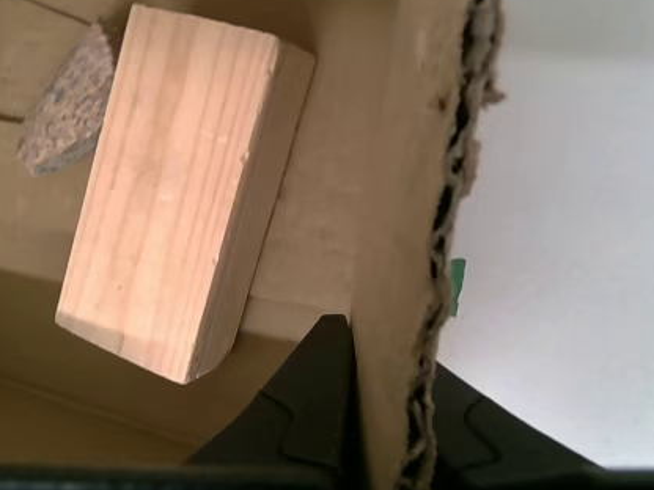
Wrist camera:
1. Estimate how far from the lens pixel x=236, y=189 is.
about 20.4 cm
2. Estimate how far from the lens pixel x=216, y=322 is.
about 22.2 cm
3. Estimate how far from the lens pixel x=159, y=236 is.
about 21.3 cm
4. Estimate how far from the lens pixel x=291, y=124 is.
about 22.6 cm
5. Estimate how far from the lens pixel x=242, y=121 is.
about 20.1 cm
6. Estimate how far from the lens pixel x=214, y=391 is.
about 25.8 cm
